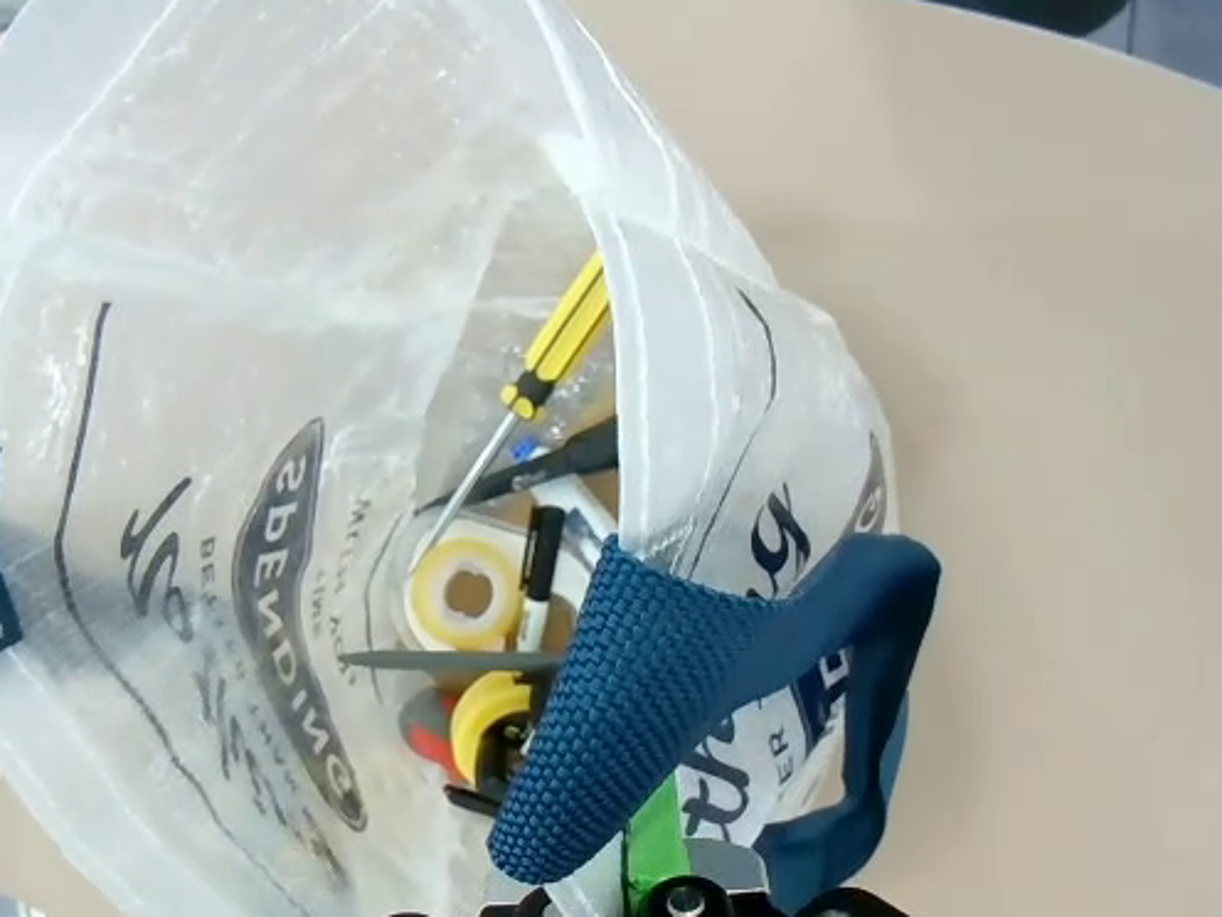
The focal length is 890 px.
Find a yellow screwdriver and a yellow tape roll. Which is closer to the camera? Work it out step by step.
Yellow screwdriver: pixel (570, 331), depth ≈ 34.3 cm
Yellow tape roll: pixel (466, 578), depth ≈ 39.0 cm
Compare the depths: 34.3 < 39.0
Closer: yellow screwdriver
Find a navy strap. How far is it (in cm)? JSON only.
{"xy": [602, 738], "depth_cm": 9.0}
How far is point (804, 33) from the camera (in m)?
0.320
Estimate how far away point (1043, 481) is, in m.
0.344
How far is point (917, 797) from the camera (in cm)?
39.1
